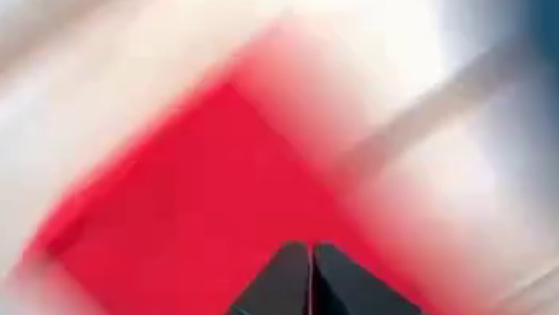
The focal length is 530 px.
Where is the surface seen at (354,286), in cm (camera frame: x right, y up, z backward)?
(1.2, -2.0, -8.3)

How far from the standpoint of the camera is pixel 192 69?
21.8 centimetres

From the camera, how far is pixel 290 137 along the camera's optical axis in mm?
227

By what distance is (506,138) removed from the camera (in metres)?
0.24

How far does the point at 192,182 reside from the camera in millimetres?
219

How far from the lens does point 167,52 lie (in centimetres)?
21.6

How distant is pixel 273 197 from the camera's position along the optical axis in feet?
0.74

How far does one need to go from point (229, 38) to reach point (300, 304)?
163 mm

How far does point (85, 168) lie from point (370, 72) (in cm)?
12.8

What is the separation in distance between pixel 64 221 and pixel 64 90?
0.05m

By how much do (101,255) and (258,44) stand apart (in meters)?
0.11

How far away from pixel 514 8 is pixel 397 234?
114 millimetres

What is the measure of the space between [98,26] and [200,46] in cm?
4.2

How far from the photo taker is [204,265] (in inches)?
8.75

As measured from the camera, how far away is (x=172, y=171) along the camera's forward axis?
8.58 inches

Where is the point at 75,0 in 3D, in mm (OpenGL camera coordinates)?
(-82, 63, -208)

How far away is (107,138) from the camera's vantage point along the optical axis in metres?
0.21

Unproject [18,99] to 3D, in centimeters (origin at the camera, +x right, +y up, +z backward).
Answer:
(-10.5, 2.3, -20.6)
